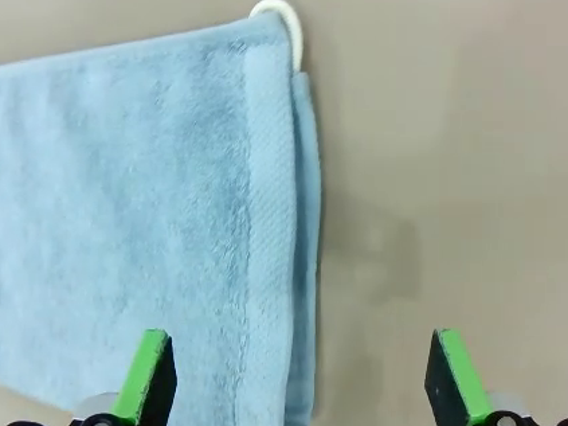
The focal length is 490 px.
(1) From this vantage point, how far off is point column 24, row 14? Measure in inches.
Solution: 8.3 in, roughly.
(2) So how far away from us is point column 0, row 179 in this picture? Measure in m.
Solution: Maybe 0.227 m.
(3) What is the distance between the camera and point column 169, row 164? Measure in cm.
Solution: Estimated at 19.6 cm.
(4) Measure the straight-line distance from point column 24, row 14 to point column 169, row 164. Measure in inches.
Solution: Best guess: 4.8 in.
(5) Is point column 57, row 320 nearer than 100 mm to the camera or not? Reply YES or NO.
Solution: NO
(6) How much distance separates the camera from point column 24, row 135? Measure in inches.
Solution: Point column 24, row 135 sits about 8.6 in away.
